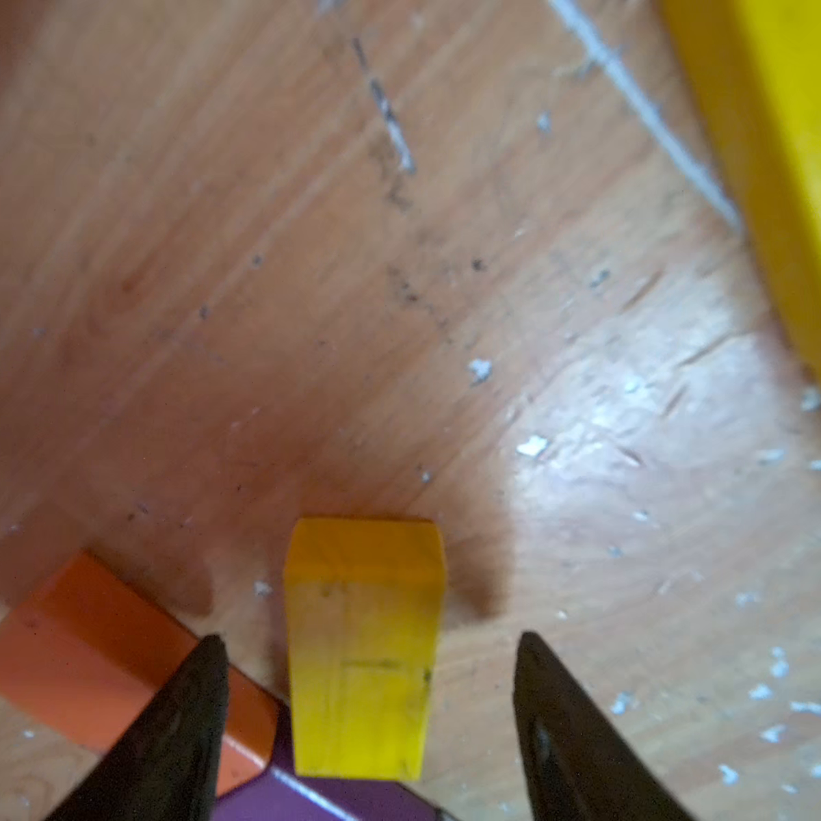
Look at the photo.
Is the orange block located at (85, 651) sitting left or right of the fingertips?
Left.
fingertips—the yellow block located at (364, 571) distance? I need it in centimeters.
2.7 cm.
